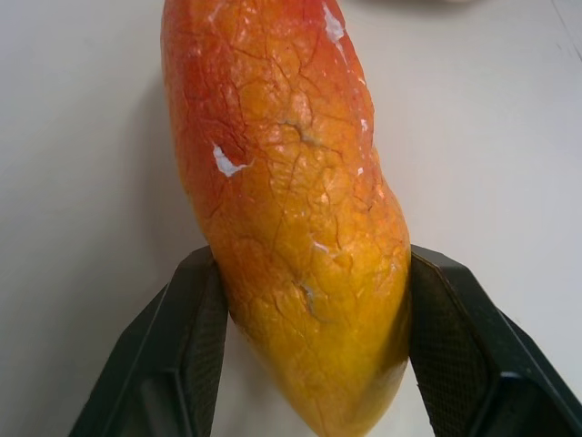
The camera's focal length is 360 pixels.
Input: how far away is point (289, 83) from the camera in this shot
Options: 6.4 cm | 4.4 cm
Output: 6.4 cm
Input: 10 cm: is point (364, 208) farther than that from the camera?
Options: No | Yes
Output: No
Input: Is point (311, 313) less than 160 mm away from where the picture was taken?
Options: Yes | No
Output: Yes
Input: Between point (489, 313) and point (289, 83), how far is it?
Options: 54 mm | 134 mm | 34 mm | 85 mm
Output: 54 mm
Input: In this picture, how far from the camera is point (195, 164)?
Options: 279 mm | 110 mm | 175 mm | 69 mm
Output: 69 mm
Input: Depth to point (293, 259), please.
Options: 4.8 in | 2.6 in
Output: 2.6 in
